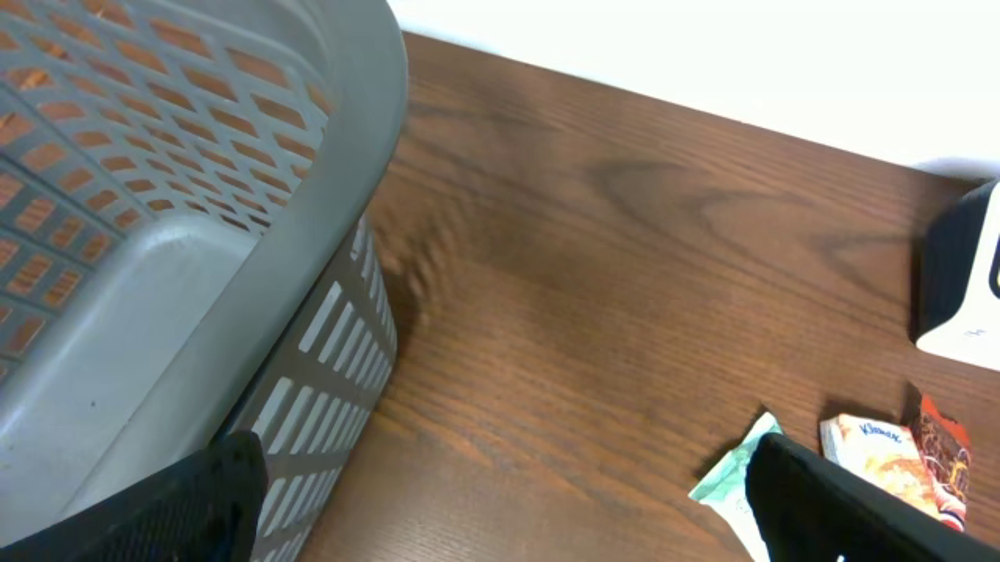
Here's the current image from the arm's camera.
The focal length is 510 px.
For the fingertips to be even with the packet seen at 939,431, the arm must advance 19.7 cm.
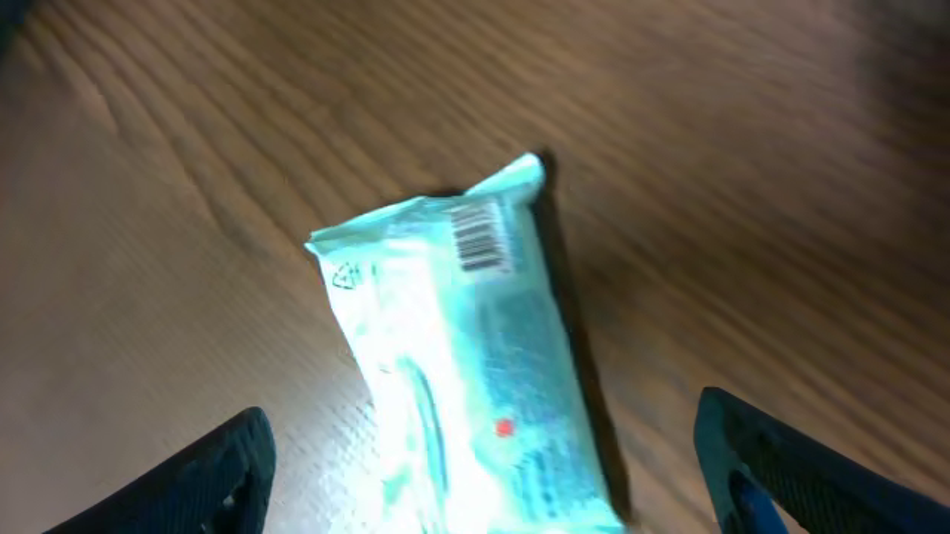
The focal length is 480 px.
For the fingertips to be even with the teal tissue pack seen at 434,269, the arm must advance 5.7 cm.
